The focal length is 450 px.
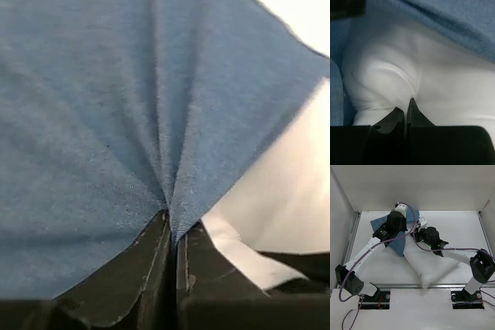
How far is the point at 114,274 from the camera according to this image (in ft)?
0.301

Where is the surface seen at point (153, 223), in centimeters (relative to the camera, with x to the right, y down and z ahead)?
(-0.3, 1.7, 12.9)

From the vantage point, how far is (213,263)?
0.314ft

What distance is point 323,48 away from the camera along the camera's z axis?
471 millimetres

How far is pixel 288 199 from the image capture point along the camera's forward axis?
306 millimetres

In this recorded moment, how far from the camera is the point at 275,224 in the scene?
0.305m

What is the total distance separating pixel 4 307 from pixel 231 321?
17mm

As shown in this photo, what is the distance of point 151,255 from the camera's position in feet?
0.337

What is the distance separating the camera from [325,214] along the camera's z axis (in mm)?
301

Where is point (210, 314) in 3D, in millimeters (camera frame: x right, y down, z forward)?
(3, 11, 33)

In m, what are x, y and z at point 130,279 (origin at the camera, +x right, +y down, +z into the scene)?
(-0.007, 0.023, 0.088)

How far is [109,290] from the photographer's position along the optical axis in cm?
8.2

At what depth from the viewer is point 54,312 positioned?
0.039m
